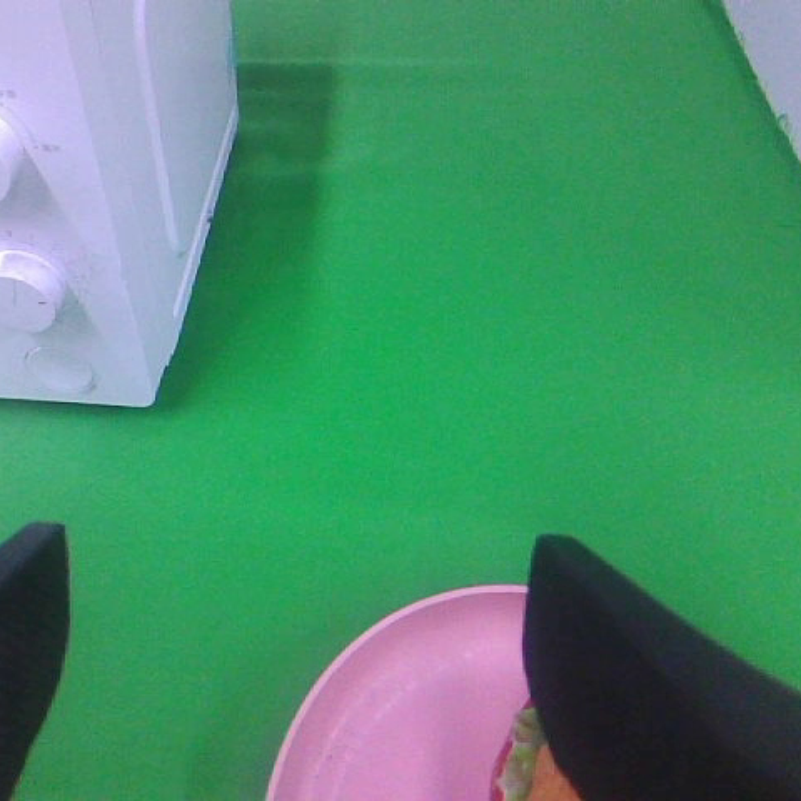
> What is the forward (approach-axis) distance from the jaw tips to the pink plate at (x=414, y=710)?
approximately 7.0in
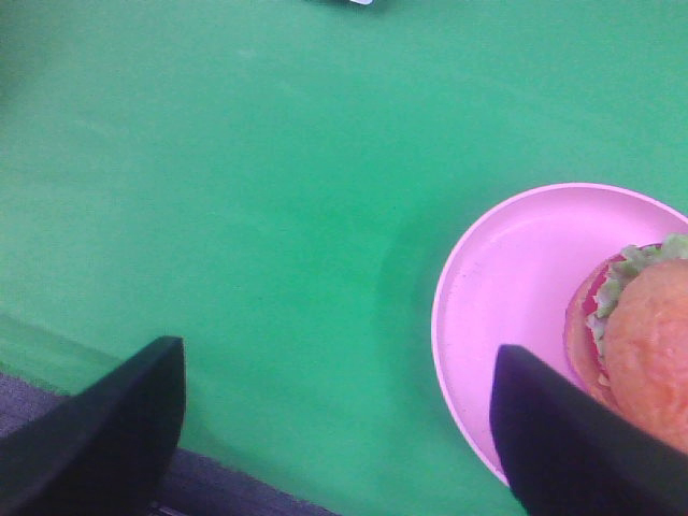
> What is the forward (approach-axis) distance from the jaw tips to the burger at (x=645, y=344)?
approximately 4.7in
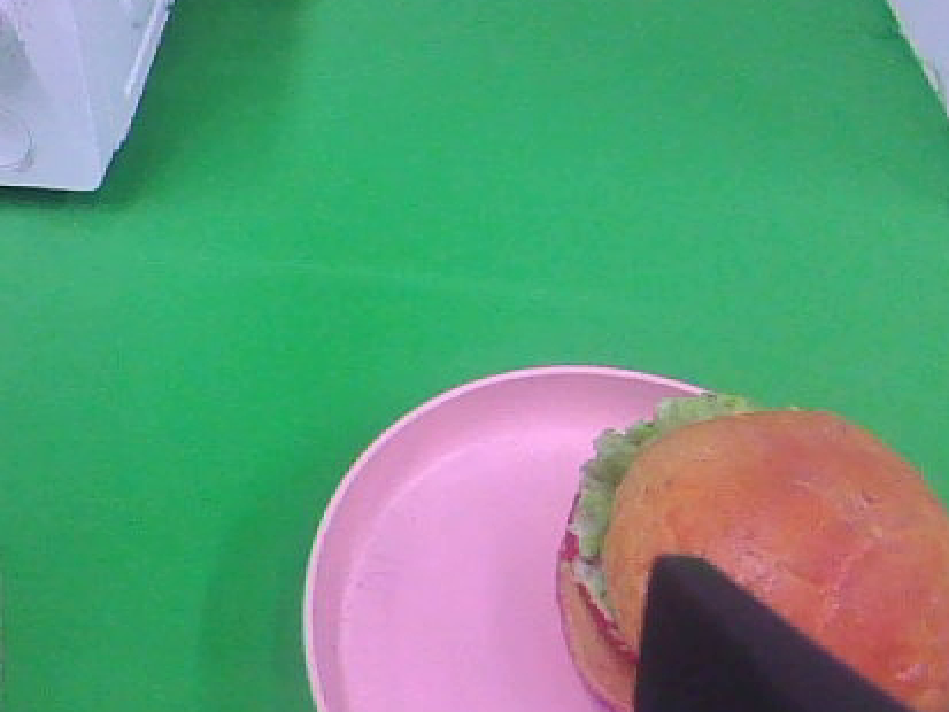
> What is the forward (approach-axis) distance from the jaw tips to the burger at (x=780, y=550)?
approximately 5.8in
